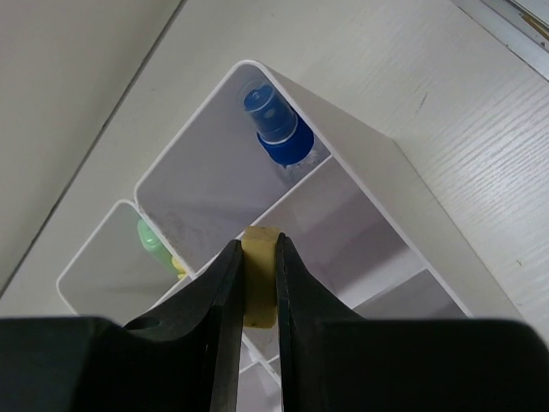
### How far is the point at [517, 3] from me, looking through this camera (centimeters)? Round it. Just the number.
22

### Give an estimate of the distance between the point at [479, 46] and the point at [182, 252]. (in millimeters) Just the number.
204

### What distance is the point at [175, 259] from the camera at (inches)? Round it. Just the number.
9

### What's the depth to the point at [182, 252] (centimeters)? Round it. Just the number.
20

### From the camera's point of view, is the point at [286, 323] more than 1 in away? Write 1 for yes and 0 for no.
1

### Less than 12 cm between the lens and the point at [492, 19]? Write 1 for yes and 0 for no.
0

